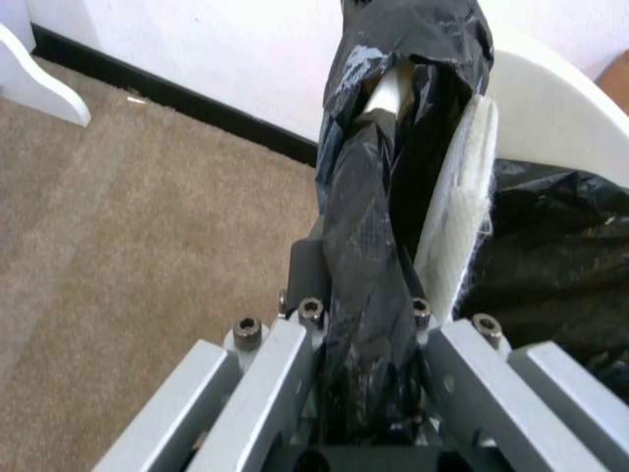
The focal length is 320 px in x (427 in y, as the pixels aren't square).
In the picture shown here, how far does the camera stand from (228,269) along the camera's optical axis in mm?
591

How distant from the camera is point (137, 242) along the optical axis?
21.64 inches

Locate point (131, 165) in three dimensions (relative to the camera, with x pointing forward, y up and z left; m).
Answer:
(0.612, 0.099, 0.352)

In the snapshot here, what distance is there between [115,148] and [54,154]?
9.5cm

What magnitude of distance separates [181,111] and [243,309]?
0.380 meters

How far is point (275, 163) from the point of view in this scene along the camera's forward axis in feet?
2.493

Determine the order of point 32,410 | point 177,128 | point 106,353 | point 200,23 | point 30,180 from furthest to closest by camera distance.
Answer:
point 177,128 > point 200,23 > point 30,180 > point 106,353 > point 32,410

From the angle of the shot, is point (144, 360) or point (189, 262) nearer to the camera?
point (144, 360)

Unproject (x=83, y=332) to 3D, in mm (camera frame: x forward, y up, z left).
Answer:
(462, -106, 337)

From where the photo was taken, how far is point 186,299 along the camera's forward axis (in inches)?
21.18

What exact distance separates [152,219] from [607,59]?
0.885 m

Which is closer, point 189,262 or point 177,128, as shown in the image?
point 189,262

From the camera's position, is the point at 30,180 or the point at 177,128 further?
the point at 177,128

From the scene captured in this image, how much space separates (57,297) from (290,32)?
509 mm

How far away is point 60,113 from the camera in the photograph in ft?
1.963

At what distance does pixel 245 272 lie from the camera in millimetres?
603

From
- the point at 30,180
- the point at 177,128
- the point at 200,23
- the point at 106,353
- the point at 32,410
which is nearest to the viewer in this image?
the point at 32,410

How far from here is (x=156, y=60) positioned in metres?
0.656

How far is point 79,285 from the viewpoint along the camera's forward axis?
0.487 meters

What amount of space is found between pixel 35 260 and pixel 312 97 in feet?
1.735

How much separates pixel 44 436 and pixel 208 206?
35.7cm

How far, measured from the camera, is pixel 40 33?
632mm

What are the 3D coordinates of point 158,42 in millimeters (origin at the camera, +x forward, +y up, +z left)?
(633, 286, 311)
